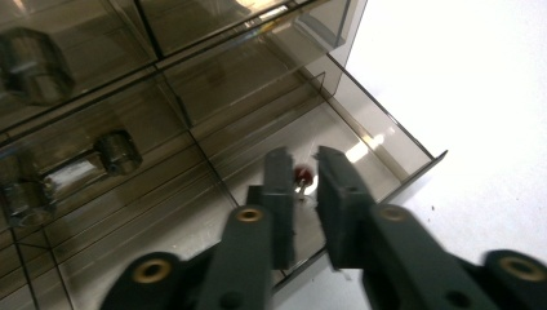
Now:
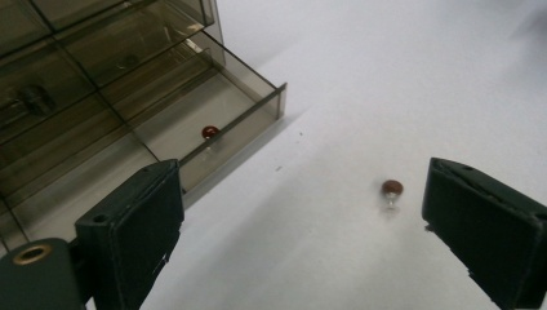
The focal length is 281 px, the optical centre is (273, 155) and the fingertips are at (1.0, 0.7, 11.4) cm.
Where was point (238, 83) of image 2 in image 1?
[348, 119]
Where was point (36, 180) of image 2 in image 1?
[95, 227]
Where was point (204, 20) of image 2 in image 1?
[336, 42]
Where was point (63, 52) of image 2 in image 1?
[163, 84]
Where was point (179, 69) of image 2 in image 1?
[279, 96]
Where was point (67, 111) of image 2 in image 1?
[150, 154]
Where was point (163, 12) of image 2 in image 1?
[288, 33]
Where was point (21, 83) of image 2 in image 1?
[102, 128]
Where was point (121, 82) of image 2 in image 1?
[217, 118]
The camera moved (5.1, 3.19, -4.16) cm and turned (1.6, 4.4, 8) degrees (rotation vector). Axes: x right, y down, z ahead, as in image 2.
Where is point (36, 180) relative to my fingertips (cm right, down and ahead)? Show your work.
Same point in image 1: (95, 227)
Lens distortion: small
Corrected for the turn = (95, 227) rotated by (-1.6, -4.4, -8) degrees = (75, 267)
Shift in y = 267 - 180 = 87 px
Pixels from centre = 267 - 155 = 112 px
Depth = (focal length * move down - pixels from centre * move ahead) / shift = (281 * 3.19 - 112 * (-4.16)) / 87 = (896.39 - (-465.92)) / 87 = 1362.31 / 87 = 15.7 cm
Right of the camera = (x - centre x) * depth / focal length = (36 - 273) * 15.7 / 281 = -13.2 cm
Down from the camera = (y - centre y) * depth / focal length = (180 - 155) * 15.7 / 281 = 1.4 cm
From the fingertips = (right, down, depth) - fingertips = (-13.2, 1.4, 15.7) - (1.0, 0.7, 11.4) = (-14.2, 0.7, 4.3) cm
Would closing now pinch that exact spot? no
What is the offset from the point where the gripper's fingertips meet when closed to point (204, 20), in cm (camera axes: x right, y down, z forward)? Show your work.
Same point in image 1: (336, 42)
Lens distortion: small
Corrected for the turn = (336, 42) rotated by (-1.6, -4.4, -8) degrees = (298, 46)
Shift in x = 298 - 204 = 94 px
Pixels from centre = 298 - 273 = 25 px
Depth = (focal length * move right - pixels from centre * move ahead) / shift = (281 * 5.1 - 25 * (-4.16)) / 94 = (1433.1 - (-104)) / 94 = 1537.1 / 94 = 16.4 cm
Right of the camera = (x - centre x) * depth / focal length = (204 - 273) * 16.4 / 281 = -4.0 cm
Down from the camera = (y - centre y) * depth / focal length = (20 - 155) * 16.4 / 281 = -7.9 cm
From the fingertips = (right, down, depth) - fingertips = (-4.0, -7.9, 16.4) - (1.0, 0.7, 11.4) = (-5.0, -8.6, 5.0) cm
Would closing now pinch that exact spot? no
